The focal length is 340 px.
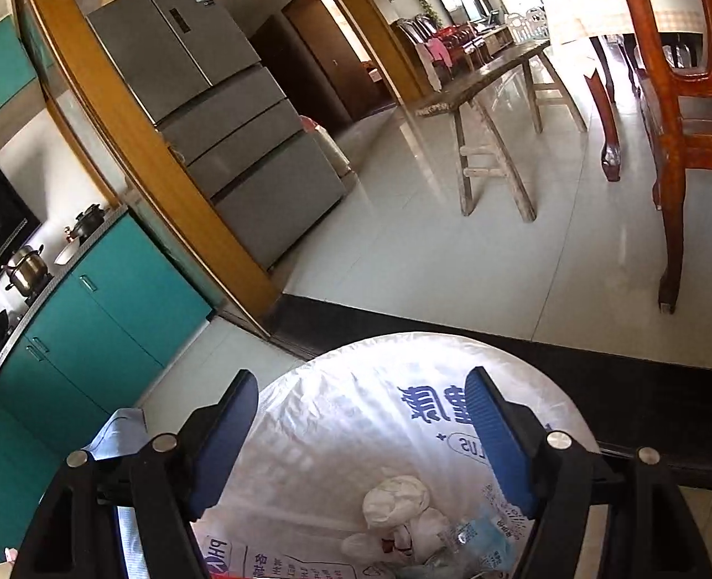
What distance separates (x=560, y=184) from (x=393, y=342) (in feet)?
3.840

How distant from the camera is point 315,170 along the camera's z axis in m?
1.882

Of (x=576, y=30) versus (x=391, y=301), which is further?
(x=391, y=301)

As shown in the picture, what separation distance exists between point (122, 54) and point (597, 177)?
2.147 m

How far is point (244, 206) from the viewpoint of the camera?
163.0cm

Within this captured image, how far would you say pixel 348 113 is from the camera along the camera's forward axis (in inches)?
170.42

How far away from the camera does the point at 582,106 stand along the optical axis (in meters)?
1.412

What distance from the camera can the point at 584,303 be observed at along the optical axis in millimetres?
683

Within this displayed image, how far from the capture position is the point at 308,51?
12.384 feet

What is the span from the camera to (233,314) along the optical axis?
60.74 inches

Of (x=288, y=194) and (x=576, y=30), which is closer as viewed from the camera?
(x=576, y=30)

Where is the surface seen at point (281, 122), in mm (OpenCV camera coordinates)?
(-415, -921, 1700)

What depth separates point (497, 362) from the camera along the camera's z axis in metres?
0.181

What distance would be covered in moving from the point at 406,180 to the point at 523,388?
1.763 metres

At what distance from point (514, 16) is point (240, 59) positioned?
14.993ft

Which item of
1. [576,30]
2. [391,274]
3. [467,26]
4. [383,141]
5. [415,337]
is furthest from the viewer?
[467,26]

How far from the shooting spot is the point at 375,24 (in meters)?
3.055

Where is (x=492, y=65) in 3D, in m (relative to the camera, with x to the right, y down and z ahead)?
(0.494, -0.820, 0.979)

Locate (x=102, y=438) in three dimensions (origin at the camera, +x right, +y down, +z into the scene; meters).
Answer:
(-0.361, 0.212, 0.349)

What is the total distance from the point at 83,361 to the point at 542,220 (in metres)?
2.068

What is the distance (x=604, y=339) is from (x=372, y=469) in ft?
1.954

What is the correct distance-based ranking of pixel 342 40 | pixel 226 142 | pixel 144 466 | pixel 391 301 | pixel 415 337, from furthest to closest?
pixel 342 40
pixel 226 142
pixel 391 301
pixel 415 337
pixel 144 466

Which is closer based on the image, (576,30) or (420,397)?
(420,397)
